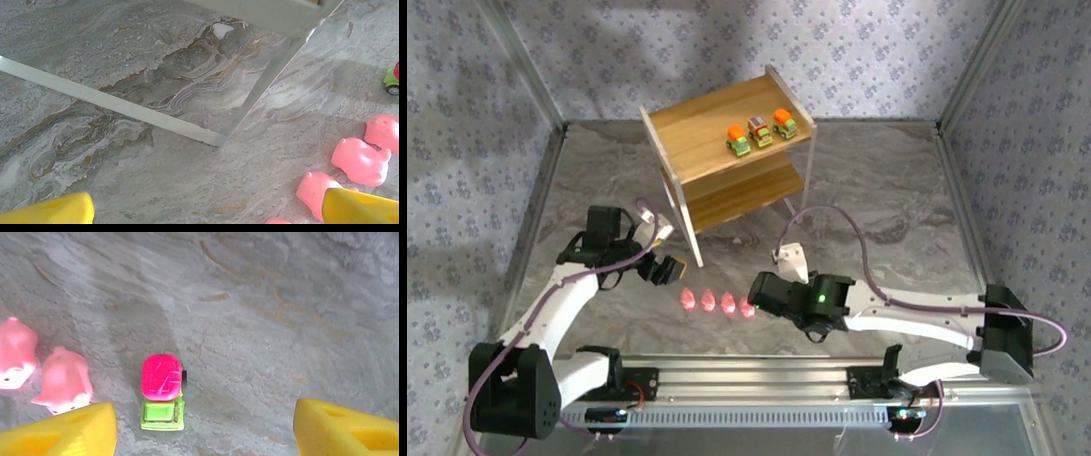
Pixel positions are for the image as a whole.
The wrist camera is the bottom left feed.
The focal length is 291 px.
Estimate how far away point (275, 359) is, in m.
0.22
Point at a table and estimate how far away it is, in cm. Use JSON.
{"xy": [275, 276], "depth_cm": 23.9}
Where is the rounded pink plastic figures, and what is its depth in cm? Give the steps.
Location: (64, 380)
Edge pixels: (42, 372), (92, 396)
Apparent size = √((92 − 42)² + (396 − 372)²) = 55 px
Actual size ≈ 3.6 cm
Distance = focal length × actual size ÷ apparent size = 291 × 3.6 ÷ 55 = 19.0 cm
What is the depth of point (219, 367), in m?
0.22
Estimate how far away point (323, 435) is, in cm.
7.3
